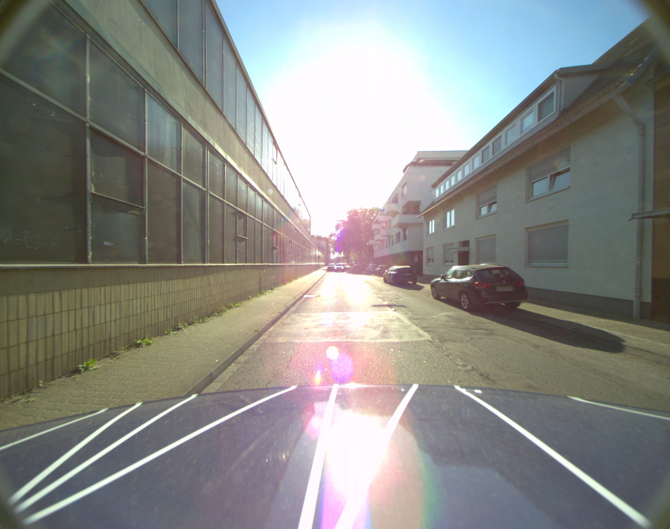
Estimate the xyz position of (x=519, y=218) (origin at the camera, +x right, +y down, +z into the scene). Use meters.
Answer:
(8.13, -2.16, 10.42)

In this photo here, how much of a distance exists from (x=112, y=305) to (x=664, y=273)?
449 inches

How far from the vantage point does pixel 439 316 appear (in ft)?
29.8

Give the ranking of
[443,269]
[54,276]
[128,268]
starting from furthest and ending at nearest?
1. [443,269]
2. [128,268]
3. [54,276]

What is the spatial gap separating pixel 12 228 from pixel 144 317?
206 cm

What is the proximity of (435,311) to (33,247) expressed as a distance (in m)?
11.0

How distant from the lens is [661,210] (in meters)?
5.72

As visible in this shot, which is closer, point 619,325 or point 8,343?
point 8,343

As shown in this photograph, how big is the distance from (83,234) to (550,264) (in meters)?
12.9

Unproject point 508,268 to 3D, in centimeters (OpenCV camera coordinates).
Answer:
(809, 6, 1106)

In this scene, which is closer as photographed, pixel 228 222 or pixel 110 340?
pixel 110 340

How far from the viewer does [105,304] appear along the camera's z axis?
337cm

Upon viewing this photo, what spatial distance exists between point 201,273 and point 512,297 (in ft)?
29.5

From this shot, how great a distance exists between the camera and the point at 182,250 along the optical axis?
207 inches

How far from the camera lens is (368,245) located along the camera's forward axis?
6847cm

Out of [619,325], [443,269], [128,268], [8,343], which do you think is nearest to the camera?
[8,343]

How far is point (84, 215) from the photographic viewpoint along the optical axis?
318 cm

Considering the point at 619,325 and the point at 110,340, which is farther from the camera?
the point at 619,325

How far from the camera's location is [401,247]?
31.9 meters

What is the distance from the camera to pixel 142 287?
4.04 metres

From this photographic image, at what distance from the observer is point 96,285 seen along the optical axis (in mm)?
3226

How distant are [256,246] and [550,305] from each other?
11788 mm

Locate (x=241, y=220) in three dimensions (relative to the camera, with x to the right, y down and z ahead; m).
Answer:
(-3.51, -1.75, 8.74)
